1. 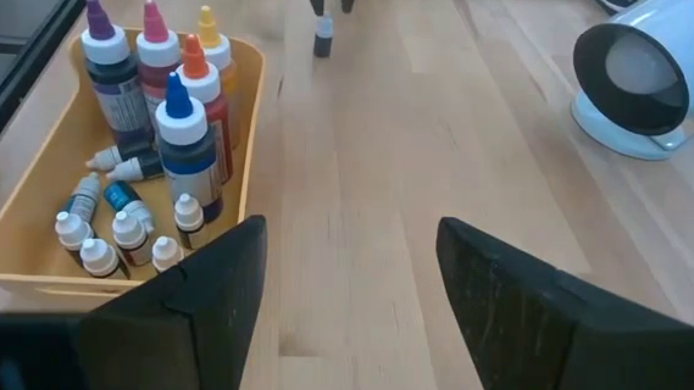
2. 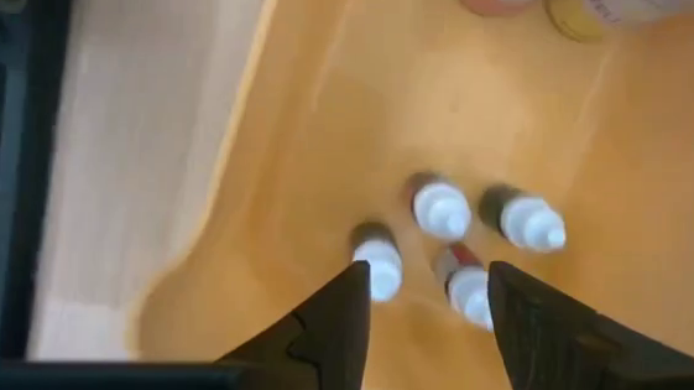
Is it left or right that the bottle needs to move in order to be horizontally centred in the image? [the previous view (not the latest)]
right
